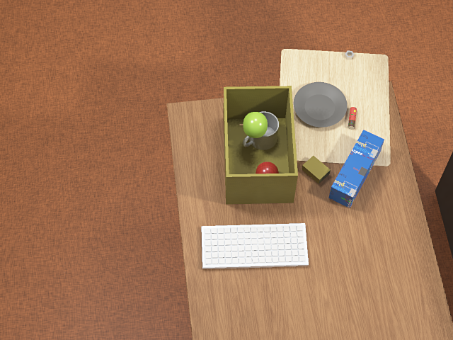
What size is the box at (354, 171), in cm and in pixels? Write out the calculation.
Actual size ≈ 23.3 cm
Opposite edges: (338, 202), (374, 135)
Size in the image = sqrt((374 - 338)^2 + (202 - 135)^2) = 76 px
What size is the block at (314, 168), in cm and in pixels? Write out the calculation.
Actual size ≈ 7.5 cm
Opposite edges: (306, 161), (325, 177)
Size in the image = sqrt((325 - 306)^2 + (177 - 161)^2) = 25 px
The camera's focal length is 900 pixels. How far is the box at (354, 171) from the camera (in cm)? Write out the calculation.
Depth = focal length * actual size / size in the image = 900 * 23.3 / 76 = 275.9 cm
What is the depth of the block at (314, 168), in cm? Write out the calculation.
Depth = focal length * actual size / size in the image = 900 * 7.5 / 25 = 270.0 cm
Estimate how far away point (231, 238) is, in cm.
259.2
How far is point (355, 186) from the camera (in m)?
2.61
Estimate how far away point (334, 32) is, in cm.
403.4
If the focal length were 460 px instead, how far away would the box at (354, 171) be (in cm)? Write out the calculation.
Depth = focal length * actual size / size in the image = 460 * 23.3 / 76 = 141.0 cm
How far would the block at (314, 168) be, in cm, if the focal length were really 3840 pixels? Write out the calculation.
Depth = focal length * actual size / size in the image = 3840 * 7.5 / 25 = 1152.0 cm
